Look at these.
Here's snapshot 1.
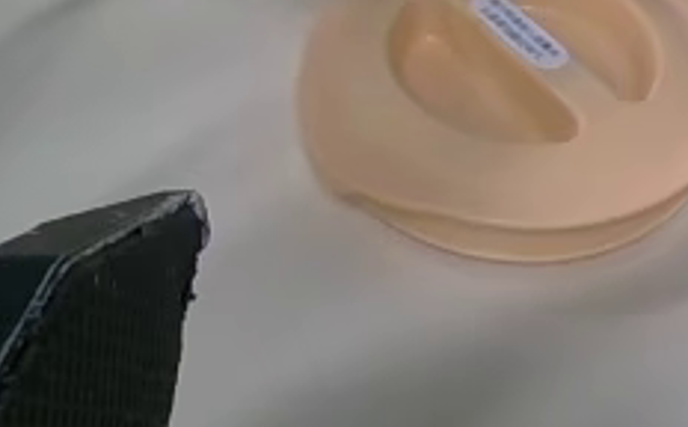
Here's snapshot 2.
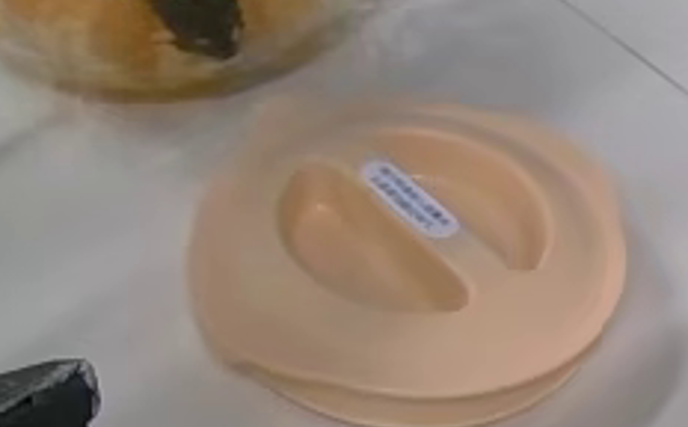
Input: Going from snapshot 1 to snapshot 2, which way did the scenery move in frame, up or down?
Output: Down
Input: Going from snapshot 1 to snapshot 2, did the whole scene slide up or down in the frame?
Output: Down
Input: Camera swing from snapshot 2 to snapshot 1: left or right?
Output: Left
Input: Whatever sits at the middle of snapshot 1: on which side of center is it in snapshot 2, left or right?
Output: Left
